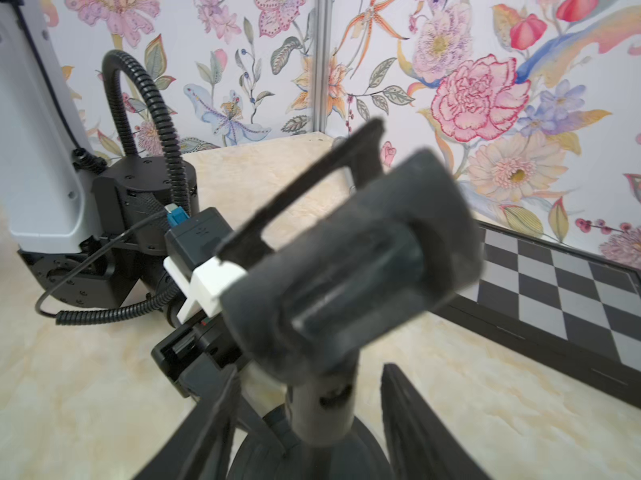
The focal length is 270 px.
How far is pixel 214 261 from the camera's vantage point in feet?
0.470

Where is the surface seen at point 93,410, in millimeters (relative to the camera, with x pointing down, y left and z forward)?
(127, 183, 213)

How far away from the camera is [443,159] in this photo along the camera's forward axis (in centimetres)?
53.2

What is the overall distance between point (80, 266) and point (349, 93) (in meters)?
0.655

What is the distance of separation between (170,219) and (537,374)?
0.339m

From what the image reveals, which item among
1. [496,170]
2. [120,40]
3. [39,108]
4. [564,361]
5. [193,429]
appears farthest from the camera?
[120,40]

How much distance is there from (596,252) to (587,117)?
0.573 feet

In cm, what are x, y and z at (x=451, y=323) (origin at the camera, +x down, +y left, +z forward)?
(8.4, -14.2, 30.3)

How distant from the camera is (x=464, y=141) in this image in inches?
19.33

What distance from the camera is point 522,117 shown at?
41.5 centimetres

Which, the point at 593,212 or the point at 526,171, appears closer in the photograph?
the point at 593,212

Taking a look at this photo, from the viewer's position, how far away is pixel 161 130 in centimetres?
15.7

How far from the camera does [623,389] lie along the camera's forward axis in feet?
0.796

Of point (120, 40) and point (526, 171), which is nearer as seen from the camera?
point (526, 171)

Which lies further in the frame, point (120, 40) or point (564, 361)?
point (120, 40)

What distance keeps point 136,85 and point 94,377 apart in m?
0.231

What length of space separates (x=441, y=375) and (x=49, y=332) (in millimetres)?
381

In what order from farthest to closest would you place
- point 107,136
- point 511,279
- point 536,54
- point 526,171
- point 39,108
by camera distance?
point 107,136, point 526,171, point 536,54, point 511,279, point 39,108

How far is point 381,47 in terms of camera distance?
0.567 metres

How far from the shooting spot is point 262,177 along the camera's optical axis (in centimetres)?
53.6

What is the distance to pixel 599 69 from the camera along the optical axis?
339mm

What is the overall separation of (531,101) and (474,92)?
0.274ft

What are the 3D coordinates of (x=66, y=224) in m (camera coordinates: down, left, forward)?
(-0.011, 0.186, 0.188)
